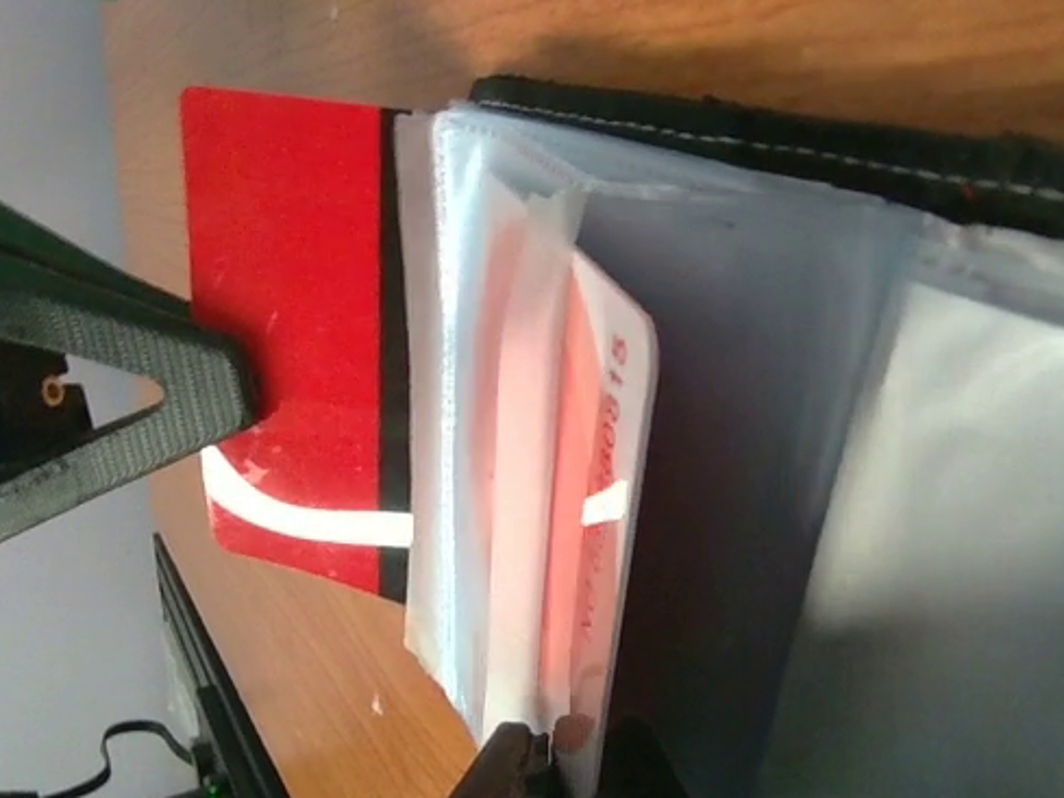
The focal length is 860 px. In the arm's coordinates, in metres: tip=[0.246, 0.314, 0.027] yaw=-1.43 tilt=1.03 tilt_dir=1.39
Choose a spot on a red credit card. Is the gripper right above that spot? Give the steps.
Red credit card: pixel (290, 177)
Going straight down, the gripper lands at: (684, 719)
Offset right in the picture ≈ -0.068 m
Offset up in the picture ≈ 0.069 m
Picture right, in the arm's axes = (cos(yaw), sin(yaw)) = (cos(-1.43), sin(-1.43)) = (0.140, -0.990)
Picture up, in the arm's axes = (-sin(yaw), cos(yaw)) = (0.990, 0.140)
Move = offset right · picture right + offset up · picture up = -0.068 · (0.140, -0.990) + 0.069 · (0.990, 0.140) = (0.059, 0.077) m
Goal = tip + move = (0.246, 0.314) + (0.059, 0.077) = (0.305, 0.391) m
Length of the move = √(0.059² + 0.077²) = 0.097 m
Lined up (within 0.02 m)? 0.097 ≥ 0.02, so no
